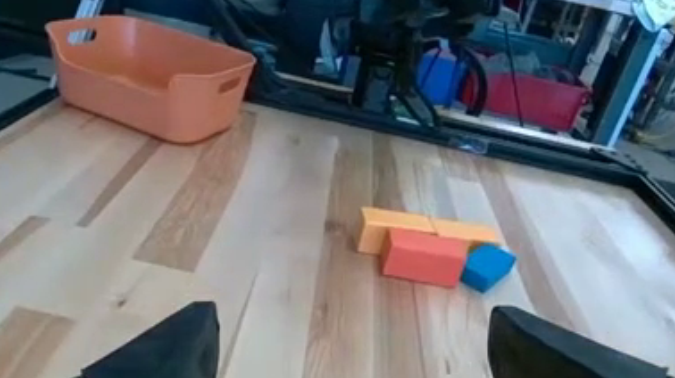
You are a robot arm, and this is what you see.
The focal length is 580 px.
Gripper fingertips to the blue block seen at x=491, y=261, straight line: at most 18 cm? Write 1 for yes and 0 for no. -> 0
which way do i move the gripper sideways to get away from the red block seen at x=424, y=257? -> left
